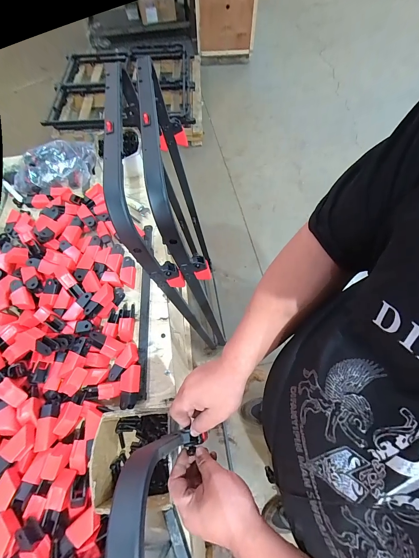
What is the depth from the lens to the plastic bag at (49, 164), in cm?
89.3
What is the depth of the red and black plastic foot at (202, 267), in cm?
58.5
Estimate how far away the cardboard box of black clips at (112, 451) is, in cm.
47.9
